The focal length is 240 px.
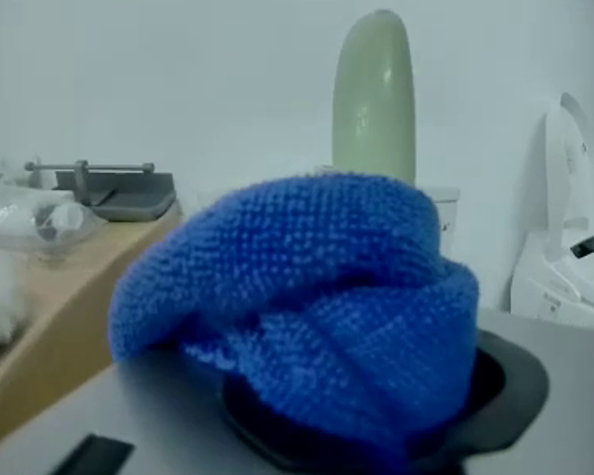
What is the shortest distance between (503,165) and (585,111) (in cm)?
61.7

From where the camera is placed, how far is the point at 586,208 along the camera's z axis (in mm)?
493

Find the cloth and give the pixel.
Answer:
(311, 303)

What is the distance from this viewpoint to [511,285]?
2.177 ft

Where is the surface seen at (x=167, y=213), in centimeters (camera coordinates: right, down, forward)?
(-23.3, -3.4, 43.6)

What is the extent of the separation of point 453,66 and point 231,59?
51.9 cm

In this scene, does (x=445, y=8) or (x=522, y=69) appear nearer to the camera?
(x=445, y=8)

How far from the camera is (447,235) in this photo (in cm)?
33.1

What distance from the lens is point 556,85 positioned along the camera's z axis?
40.8 cm

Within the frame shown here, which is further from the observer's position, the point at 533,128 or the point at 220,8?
the point at 533,128

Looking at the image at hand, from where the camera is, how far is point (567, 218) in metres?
0.498

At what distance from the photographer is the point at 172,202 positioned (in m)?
0.469

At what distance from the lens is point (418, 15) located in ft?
1.159

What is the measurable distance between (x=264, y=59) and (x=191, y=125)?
0.622 ft

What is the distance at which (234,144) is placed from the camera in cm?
45.5

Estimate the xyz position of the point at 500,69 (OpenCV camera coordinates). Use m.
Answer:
(0.547, -0.451, 0.399)

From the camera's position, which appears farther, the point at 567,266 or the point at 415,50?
the point at 567,266

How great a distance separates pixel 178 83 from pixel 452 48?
0.630 m
